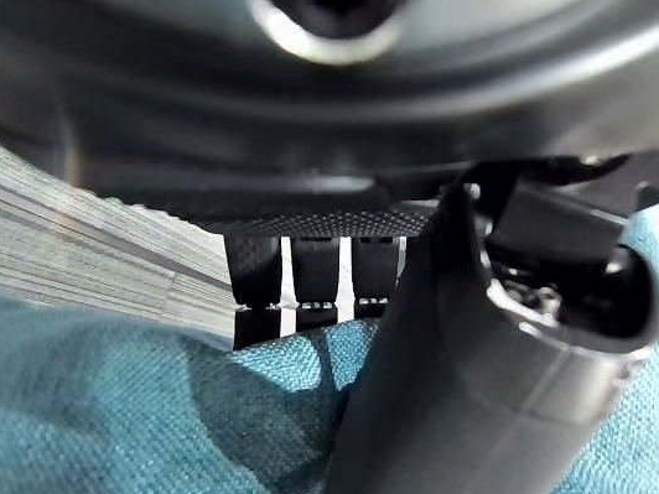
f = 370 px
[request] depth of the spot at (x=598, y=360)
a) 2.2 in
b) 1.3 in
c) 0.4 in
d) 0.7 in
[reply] a
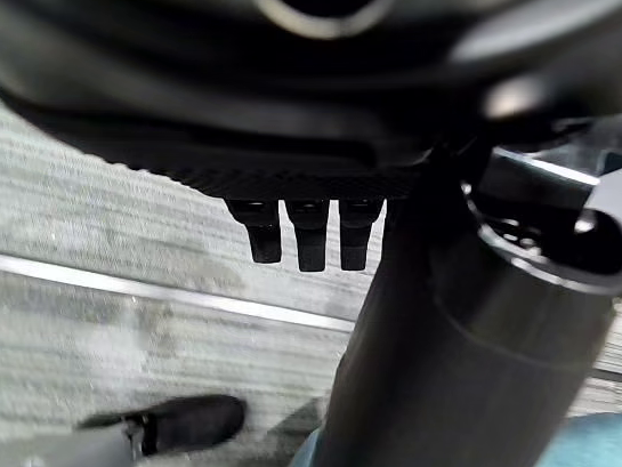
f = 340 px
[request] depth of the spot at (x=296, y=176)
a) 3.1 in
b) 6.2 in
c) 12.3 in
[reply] a
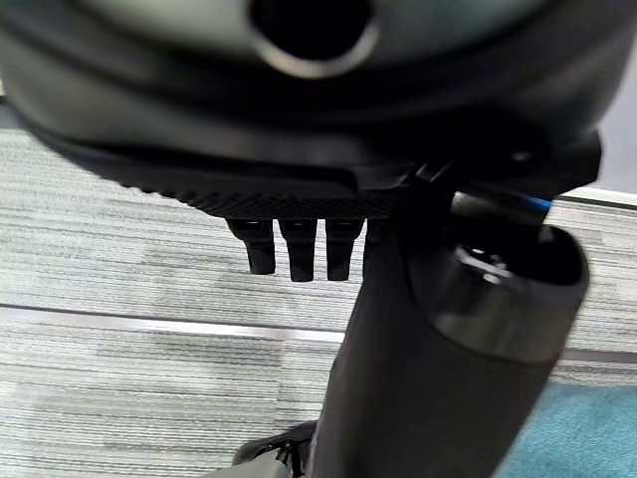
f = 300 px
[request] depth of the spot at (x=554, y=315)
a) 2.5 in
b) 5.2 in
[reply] a
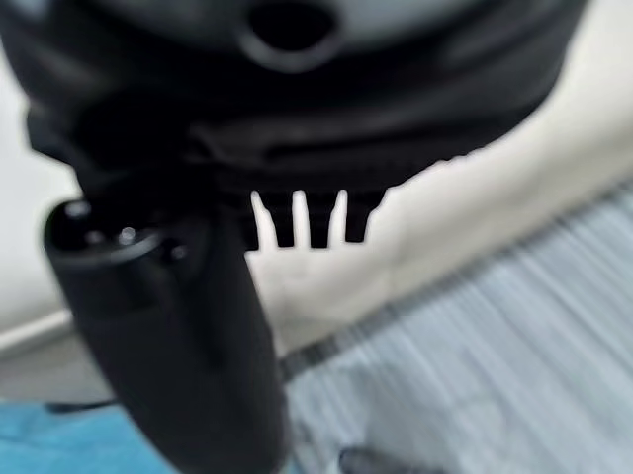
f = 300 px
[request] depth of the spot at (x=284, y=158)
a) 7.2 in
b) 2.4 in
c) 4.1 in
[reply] b
